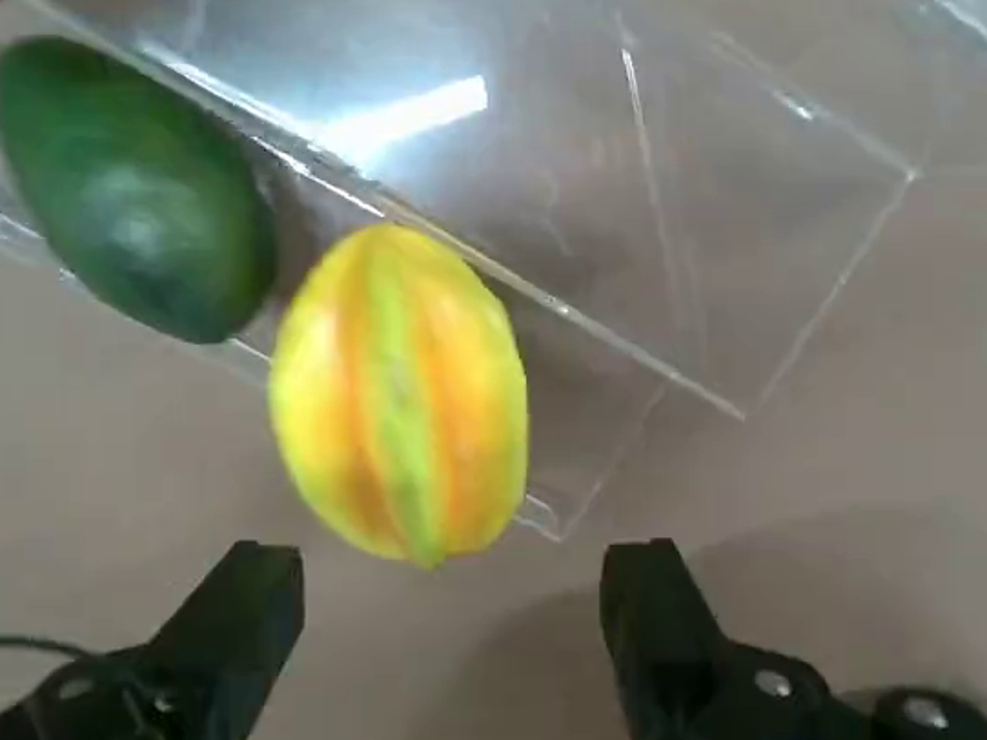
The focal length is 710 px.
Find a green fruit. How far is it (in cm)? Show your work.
Pixel: (139, 190)
Edge pixels: (1, 54), (255, 308)
Size in pixels = √((255 - 1)² + (308 - 54)²) = 359 px
Real size ≈ 9.5 cm
Depth = focal length × real size / size in pixels = 710 × 9.5 / 359 = 18.8 cm
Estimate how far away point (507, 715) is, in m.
0.317
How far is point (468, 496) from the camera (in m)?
0.201
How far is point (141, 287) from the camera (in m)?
0.186
